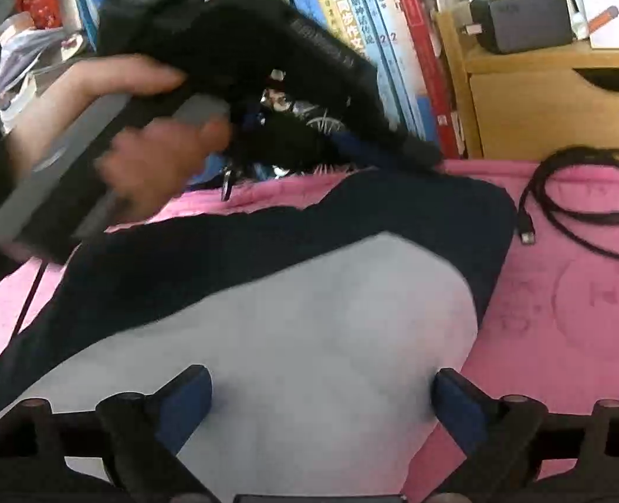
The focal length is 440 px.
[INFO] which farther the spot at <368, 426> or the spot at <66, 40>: The spot at <66, 40>.
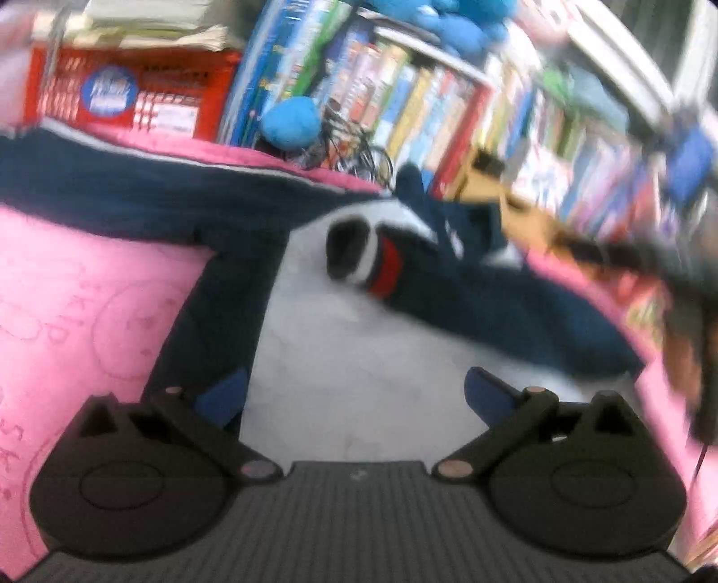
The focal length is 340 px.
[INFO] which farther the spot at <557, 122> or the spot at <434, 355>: The spot at <557, 122>.
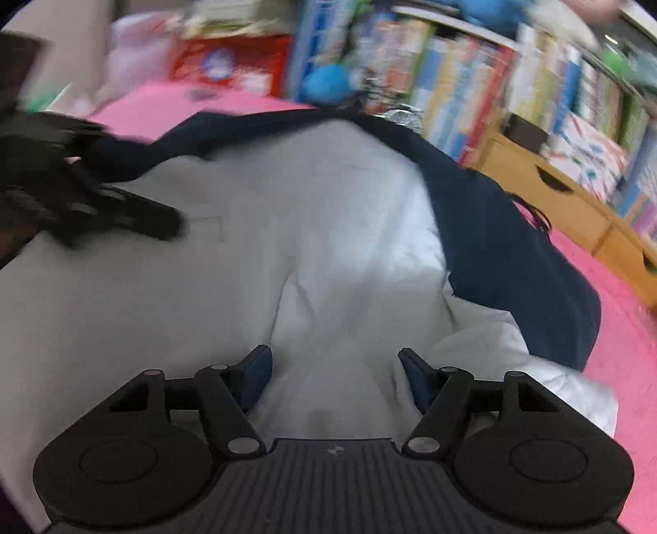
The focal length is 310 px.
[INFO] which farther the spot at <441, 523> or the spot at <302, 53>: The spot at <302, 53>.
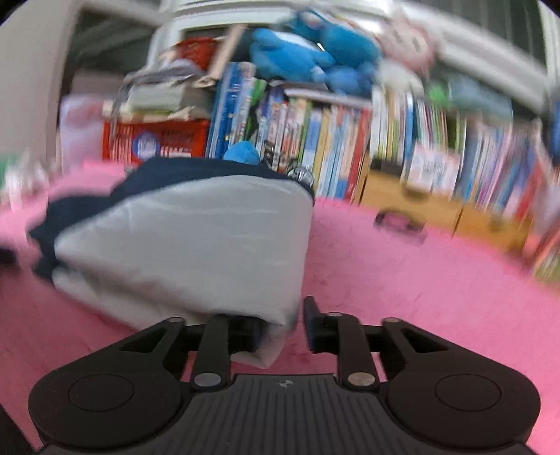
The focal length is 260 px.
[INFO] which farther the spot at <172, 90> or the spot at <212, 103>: The spot at <212, 103>.
